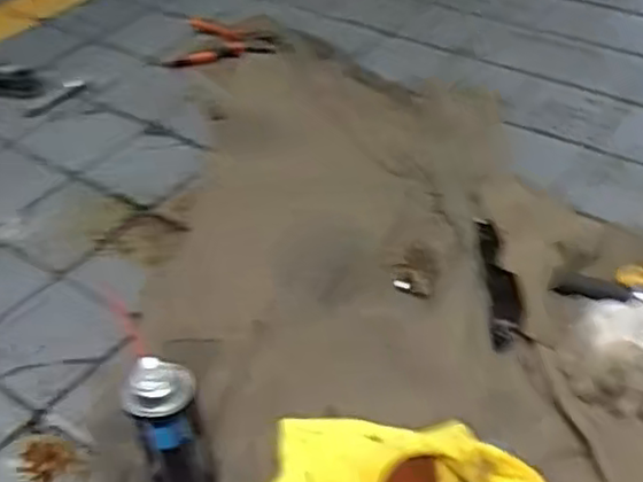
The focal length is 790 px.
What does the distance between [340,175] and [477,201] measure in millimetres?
186

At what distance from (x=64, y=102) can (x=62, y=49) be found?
0.603 ft

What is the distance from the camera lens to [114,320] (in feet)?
2.90

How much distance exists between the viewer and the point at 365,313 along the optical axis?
0.89 metres

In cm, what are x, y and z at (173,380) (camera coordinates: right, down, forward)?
(-11.9, 11.3, 64.8)

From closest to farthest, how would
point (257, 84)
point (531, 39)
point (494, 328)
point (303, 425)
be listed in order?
point (303, 425)
point (494, 328)
point (257, 84)
point (531, 39)

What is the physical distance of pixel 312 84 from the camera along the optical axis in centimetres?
117.0

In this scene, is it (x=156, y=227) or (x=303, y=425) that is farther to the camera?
(x=156, y=227)

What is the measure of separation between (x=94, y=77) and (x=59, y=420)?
640mm

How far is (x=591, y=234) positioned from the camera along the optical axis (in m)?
0.92

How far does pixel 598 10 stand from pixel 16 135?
1.02 meters

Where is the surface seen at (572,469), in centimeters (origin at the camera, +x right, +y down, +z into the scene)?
(24.0, 21.9, 74.1)

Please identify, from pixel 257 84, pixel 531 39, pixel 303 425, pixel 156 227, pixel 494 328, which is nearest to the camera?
pixel 303 425

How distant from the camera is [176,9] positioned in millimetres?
1384

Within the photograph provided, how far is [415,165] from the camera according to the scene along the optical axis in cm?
104.7

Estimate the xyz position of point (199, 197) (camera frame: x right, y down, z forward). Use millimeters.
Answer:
(-157, -55, 1026)

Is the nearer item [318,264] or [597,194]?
[318,264]

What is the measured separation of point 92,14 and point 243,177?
1.648 feet

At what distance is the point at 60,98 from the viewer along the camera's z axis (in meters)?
1.18

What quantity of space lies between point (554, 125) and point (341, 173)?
0.38 metres

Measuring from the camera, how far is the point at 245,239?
973mm

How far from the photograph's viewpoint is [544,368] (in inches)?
31.91

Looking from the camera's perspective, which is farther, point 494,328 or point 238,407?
point 494,328
